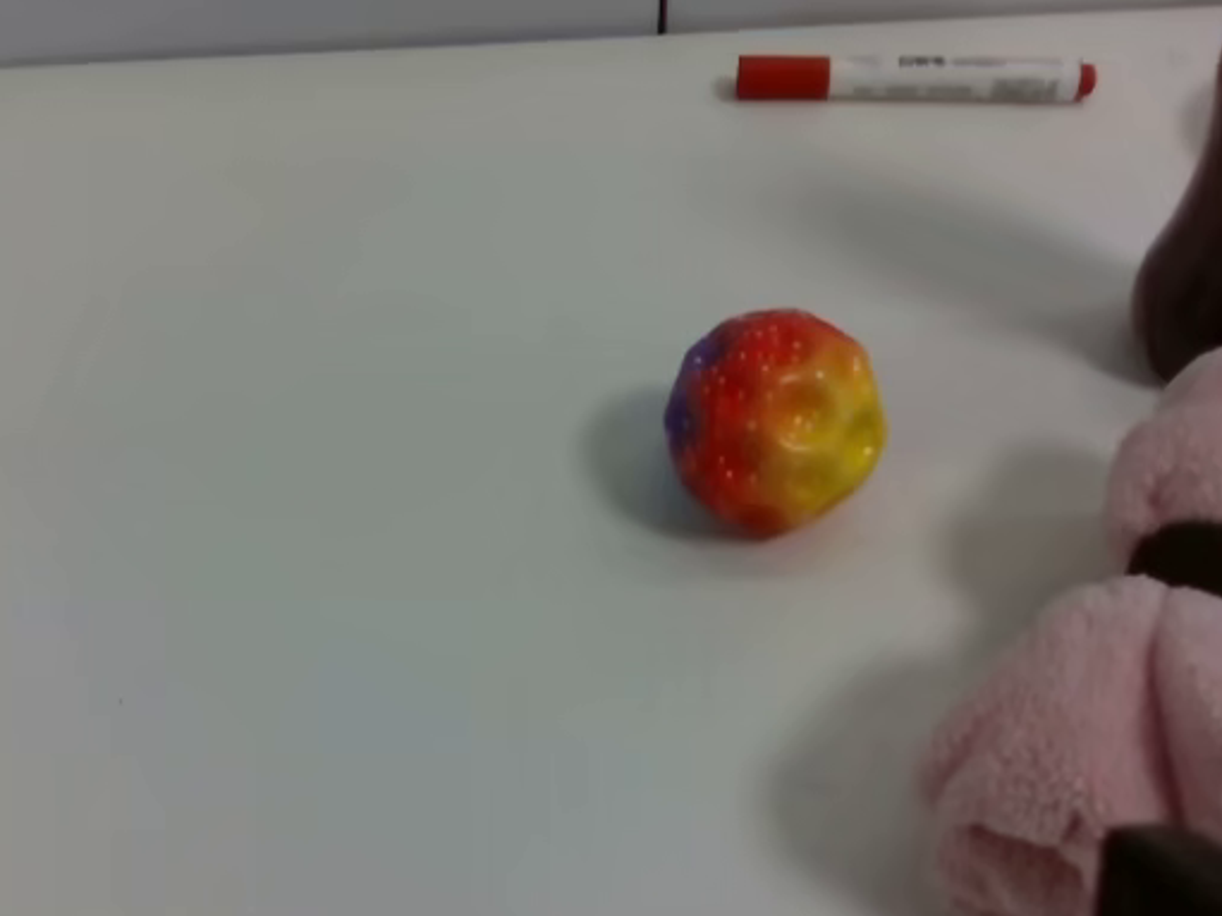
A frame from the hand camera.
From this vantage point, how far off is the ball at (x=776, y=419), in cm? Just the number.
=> 43.0
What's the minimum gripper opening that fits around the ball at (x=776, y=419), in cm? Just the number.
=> 6.5
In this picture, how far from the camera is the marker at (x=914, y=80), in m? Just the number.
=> 0.613
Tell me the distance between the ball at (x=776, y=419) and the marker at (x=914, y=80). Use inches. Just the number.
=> 10.2
